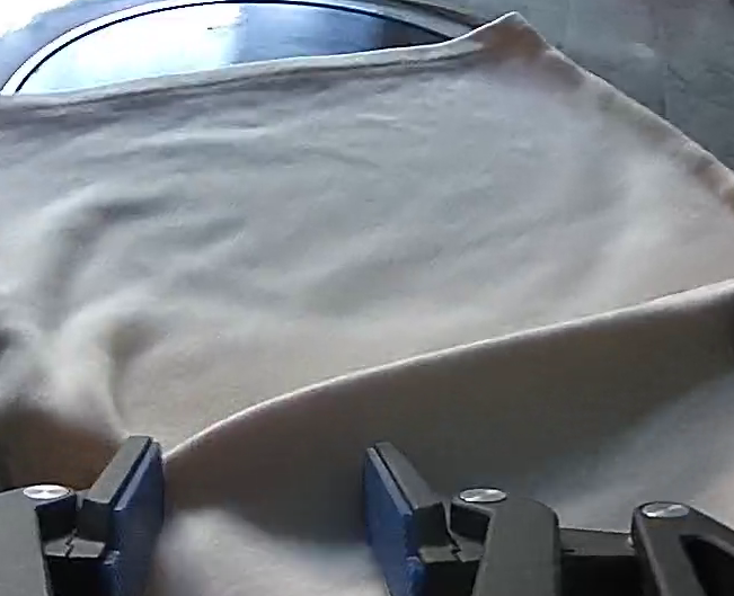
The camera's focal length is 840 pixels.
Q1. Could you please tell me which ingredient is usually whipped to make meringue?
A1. Egg whites, with sugar

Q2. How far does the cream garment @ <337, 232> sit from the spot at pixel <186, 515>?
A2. about 13.3cm

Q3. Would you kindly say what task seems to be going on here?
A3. The gripper seems to be handling or arranging a piece of fabric.

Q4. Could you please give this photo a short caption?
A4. Gripper over pale cloth

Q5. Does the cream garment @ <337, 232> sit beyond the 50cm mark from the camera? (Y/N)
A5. N

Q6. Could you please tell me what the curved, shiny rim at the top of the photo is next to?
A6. The fabric's far edge

